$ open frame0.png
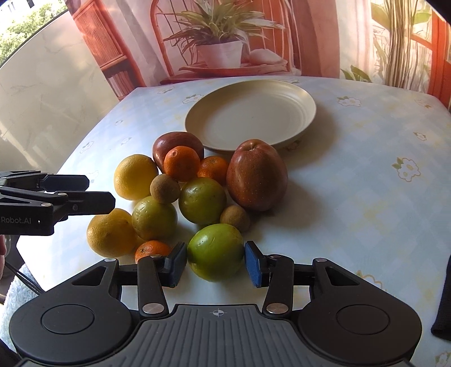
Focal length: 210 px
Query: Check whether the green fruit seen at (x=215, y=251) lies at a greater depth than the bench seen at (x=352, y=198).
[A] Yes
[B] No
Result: B
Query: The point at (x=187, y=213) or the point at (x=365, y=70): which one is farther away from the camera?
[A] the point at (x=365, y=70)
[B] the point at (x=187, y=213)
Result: A
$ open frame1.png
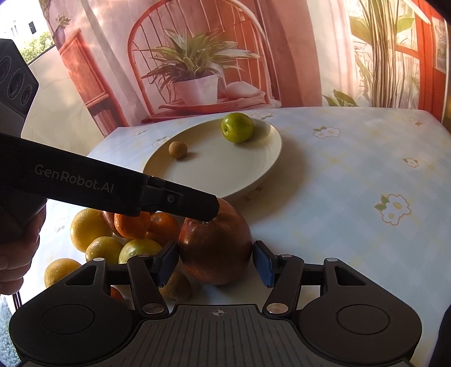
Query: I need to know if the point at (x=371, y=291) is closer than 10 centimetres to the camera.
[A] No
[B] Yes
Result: B
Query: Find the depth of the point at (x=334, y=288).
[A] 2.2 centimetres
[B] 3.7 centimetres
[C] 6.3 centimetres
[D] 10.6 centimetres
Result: C
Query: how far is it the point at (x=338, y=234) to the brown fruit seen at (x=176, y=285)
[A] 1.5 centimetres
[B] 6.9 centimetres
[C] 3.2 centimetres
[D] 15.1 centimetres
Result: D
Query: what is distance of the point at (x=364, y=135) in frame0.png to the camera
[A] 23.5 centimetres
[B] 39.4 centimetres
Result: A
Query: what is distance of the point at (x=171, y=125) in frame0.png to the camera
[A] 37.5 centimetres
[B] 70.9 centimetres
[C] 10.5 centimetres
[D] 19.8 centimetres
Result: A
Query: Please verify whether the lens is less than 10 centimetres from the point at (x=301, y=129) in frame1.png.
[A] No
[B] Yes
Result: A
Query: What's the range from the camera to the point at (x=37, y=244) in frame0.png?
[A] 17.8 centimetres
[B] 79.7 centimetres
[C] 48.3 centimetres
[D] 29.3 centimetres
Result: D
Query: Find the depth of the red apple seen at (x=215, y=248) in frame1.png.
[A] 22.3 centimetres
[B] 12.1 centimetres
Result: B
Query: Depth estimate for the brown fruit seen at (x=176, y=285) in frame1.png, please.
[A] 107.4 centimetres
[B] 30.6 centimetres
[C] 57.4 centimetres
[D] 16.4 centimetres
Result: D
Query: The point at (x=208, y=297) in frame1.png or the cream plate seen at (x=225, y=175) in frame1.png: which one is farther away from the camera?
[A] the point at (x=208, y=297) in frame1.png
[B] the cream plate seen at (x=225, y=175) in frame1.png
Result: B
